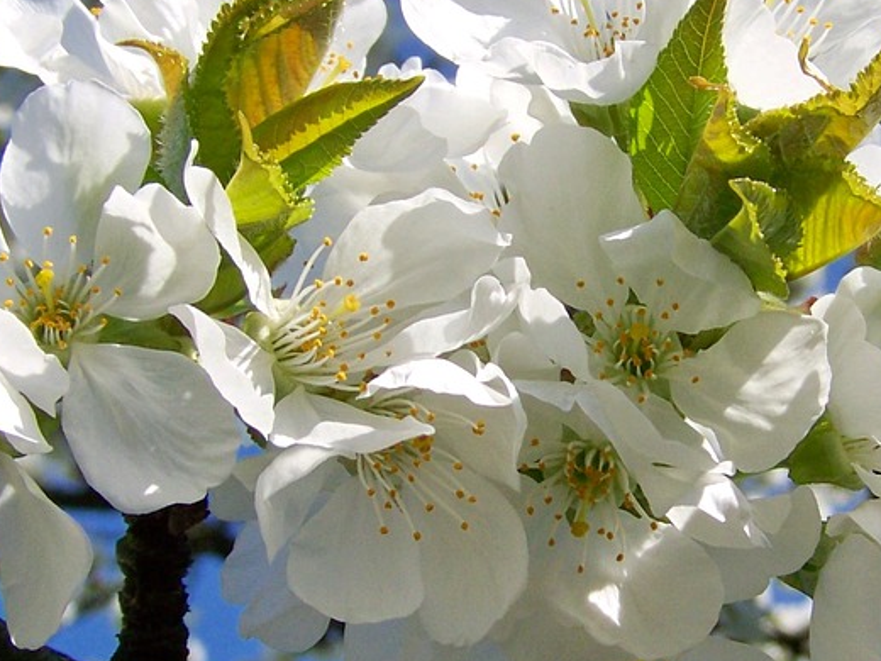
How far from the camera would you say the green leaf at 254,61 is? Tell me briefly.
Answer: 5 inches from the camera.
